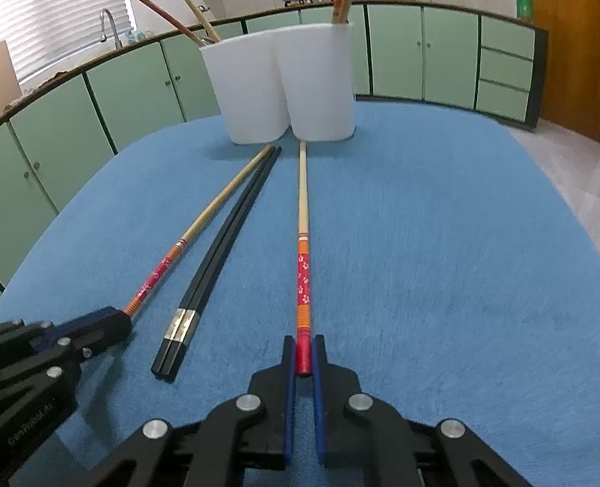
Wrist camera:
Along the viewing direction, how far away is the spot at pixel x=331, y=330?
It's about 142 mm away.
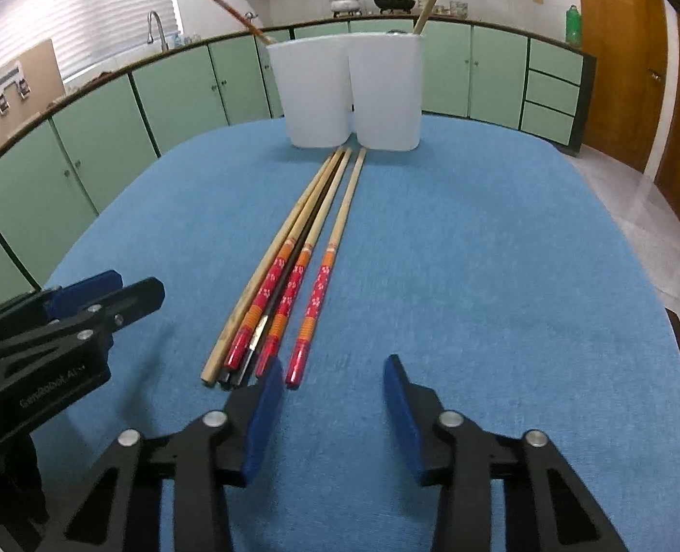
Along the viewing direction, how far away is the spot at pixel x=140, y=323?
It's about 159 mm away.
